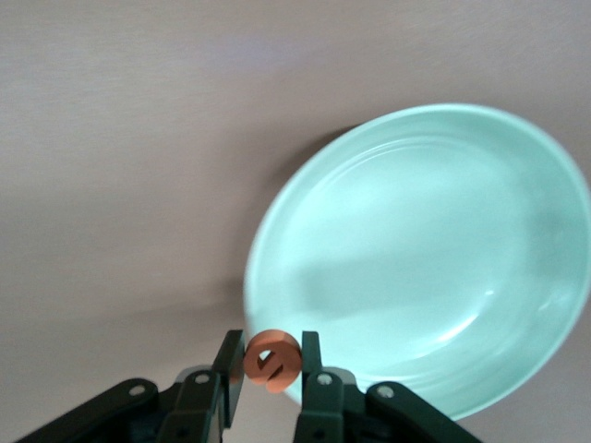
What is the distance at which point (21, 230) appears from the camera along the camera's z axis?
0.632 ft

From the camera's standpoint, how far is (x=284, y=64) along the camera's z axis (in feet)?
0.590

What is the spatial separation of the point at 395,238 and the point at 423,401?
0.116 meters

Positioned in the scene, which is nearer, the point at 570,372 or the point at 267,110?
the point at 267,110

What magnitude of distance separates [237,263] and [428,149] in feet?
0.411

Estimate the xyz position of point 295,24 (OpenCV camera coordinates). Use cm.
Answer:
(-0.1, -9.8, 17.5)

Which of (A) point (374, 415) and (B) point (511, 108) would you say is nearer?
(A) point (374, 415)

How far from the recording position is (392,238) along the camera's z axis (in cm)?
21.0

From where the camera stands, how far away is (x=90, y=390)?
0.227 m

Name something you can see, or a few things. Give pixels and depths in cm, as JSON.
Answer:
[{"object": "green plate", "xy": [416, 258], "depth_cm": 21.6}]

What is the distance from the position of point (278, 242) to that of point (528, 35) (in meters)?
0.172

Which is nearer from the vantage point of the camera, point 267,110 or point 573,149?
point 267,110

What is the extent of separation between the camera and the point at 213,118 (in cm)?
18.5

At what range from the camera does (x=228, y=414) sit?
5.03 inches

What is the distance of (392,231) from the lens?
8.21 inches

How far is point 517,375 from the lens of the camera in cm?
22.4

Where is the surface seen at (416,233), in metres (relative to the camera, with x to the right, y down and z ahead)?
(0.070, 0.007, 0.211)
